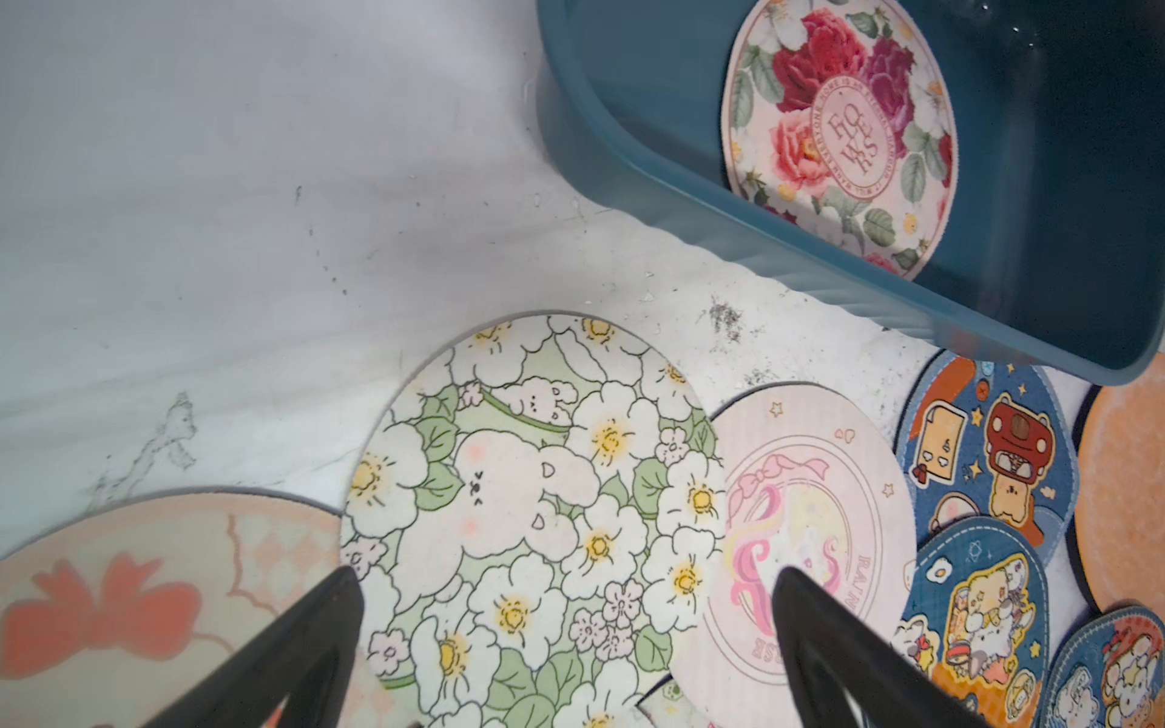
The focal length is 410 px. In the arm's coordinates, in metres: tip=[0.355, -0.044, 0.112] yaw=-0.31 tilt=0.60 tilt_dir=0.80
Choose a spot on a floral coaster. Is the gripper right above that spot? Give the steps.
Floral coaster: at (531, 534)
Spot straight below the gripper: (516, 492)
Error right in the image ≈ 0.008 m
Error up in the image ≈ -0.018 m
Image right, in the arm's axes = (cos(yaw), sin(yaw)) = (cos(-0.31), sin(-0.31)) = (0.952, -0.305)
Image up, in the arm's axes = (-sin(yaw), cos(yaw)) = (0.305, 0.952)
Move = error right × image right + error up × image up = 0.008 × (0.952, -0.305) + (-0.018) × (0.305, 0.952) = (0.002, -0.020) m
New position = tip + move = (0.355, -0.044) + (0.002, -0.020) = (0.357, -0.064) m
Length of the move = √(0.002² + (-0.020)²) = 0.02010 m
Lined up (within 0.02 m)? 0.02010 ≥ 0.02, so no
